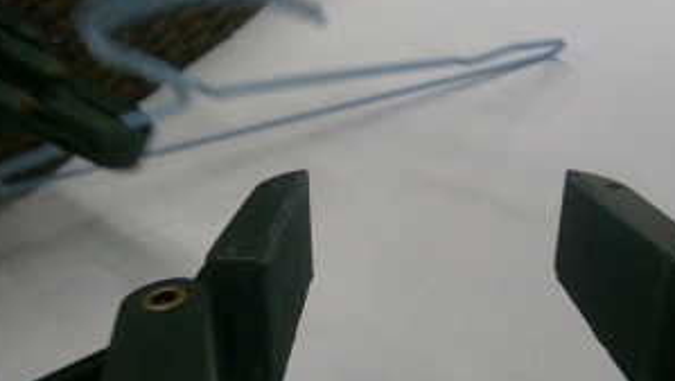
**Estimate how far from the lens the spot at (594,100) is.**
0.267 meters

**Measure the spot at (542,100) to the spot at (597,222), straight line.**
0.215 meters

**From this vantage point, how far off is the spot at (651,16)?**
0.294 meters

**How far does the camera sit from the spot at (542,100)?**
0.278 meters

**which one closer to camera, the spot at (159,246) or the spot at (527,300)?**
the spot at (527,300)

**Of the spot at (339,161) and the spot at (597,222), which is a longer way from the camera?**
the spot at (339,161)

